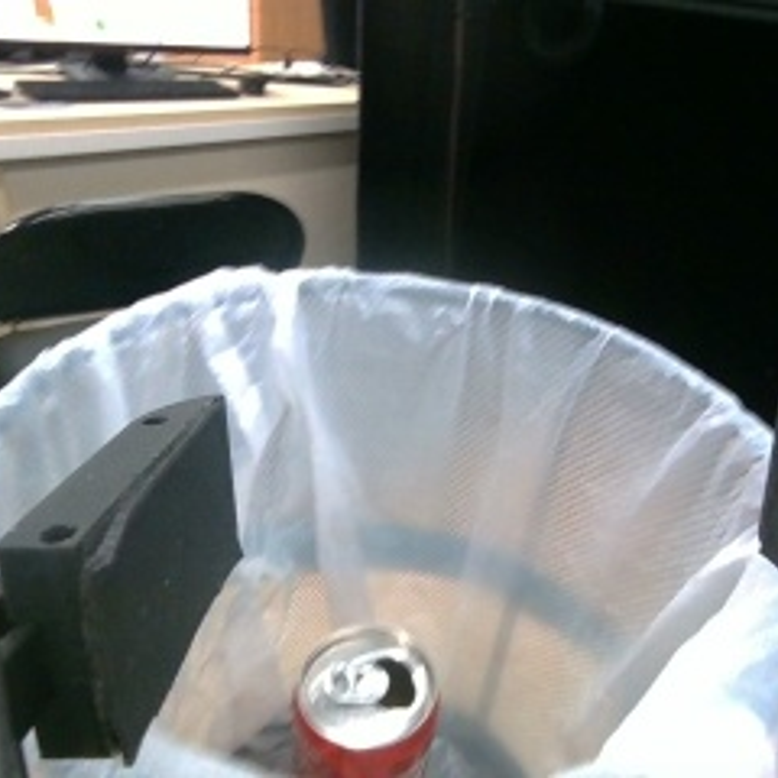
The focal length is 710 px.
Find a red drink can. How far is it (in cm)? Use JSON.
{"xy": [371, 711], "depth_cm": 26.7}
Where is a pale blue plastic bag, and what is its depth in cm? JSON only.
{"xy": [442, 426], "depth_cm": 32.3}
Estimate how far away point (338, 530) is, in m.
0.345
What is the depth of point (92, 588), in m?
0.064
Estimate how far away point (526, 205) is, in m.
1.472
